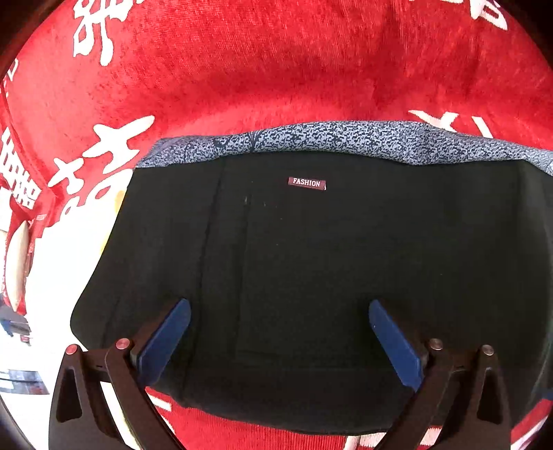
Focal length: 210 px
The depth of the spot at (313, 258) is 11 cm.
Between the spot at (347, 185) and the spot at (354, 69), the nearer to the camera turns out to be the spot at (347, 185).
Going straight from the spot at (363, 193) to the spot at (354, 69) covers 14 cm.
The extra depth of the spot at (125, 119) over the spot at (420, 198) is 9 cm.
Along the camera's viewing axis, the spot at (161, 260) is 12 cm out.
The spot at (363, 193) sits 12 cm from the camera.
